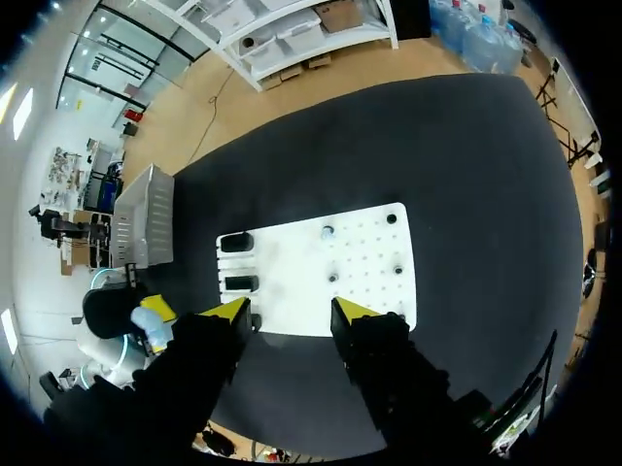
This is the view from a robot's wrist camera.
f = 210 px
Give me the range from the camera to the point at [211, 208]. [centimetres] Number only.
36.8
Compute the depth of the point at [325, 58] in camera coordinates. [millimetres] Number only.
1109
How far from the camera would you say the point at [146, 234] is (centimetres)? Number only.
34.8
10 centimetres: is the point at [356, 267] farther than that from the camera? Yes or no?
Yes.
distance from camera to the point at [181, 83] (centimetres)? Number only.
217.3
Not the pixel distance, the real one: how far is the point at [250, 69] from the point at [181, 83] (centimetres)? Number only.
187.5
